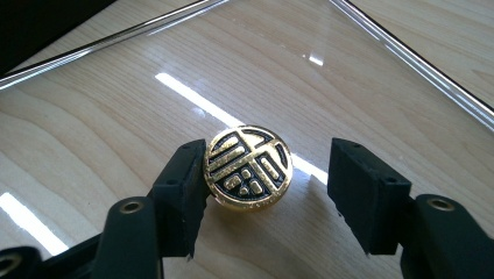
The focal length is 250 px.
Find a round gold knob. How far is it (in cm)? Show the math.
Position in the image: (247, 159)
Endpoints: (204, 168), (291, 168)
Apparent size = 291 - 204 = 87 px
Actual size ≈ 2.8 cm
Distance = focal length · actual size / apparent size = 250 · 2.8 / 87 = 8.0 cm
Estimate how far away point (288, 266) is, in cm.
10.2
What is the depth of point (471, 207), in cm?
11.4
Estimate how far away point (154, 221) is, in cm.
5.6
